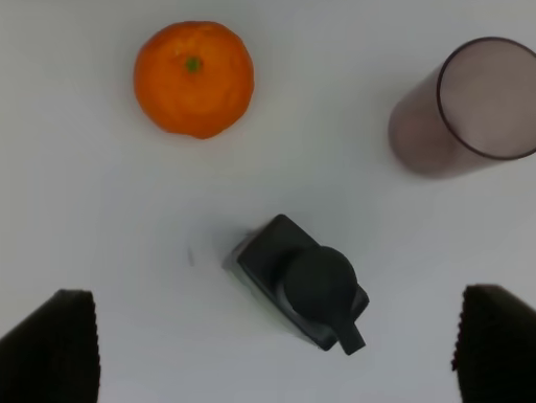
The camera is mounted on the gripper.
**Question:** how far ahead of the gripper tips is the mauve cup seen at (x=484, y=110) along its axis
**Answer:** Around 243 millimeters forward.

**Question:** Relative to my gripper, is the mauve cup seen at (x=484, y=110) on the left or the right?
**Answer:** Hmm, right.

